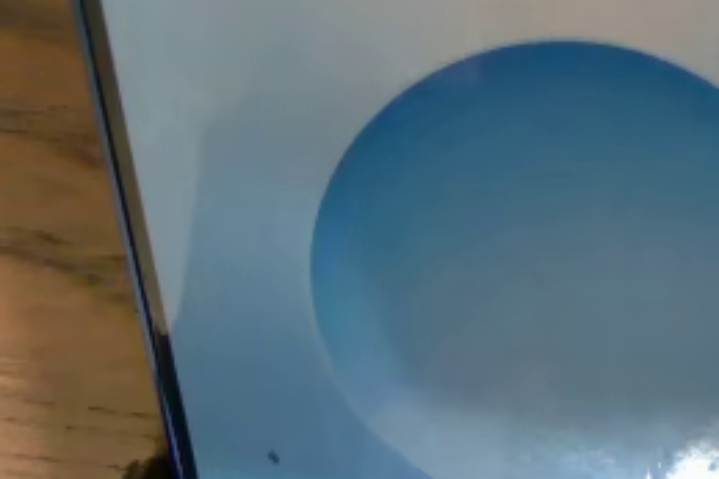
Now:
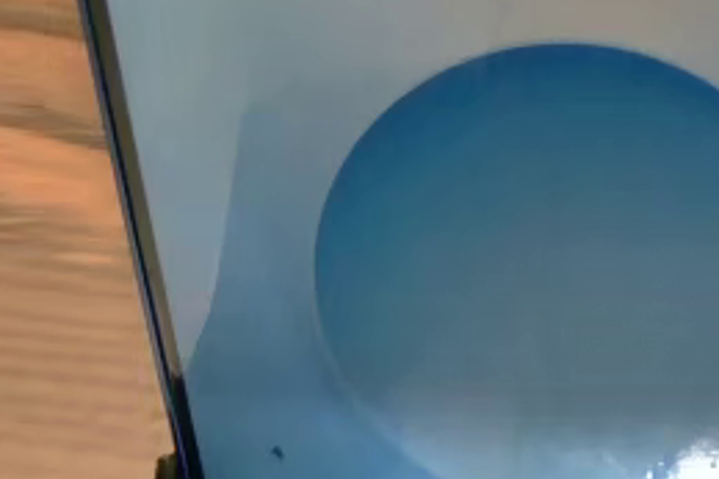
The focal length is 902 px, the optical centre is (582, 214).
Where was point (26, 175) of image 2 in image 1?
out of view
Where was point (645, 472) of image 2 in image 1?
moved
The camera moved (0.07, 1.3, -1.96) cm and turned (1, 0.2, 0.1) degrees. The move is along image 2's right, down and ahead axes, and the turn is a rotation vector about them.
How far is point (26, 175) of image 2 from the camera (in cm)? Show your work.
In image 1: out of view, so can't triangulate
Depth by eye ≈ 10.4 cm
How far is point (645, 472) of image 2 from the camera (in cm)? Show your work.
In image 1: it moved, so can't triangulate
Depth by eye ≈ 8.1 cm
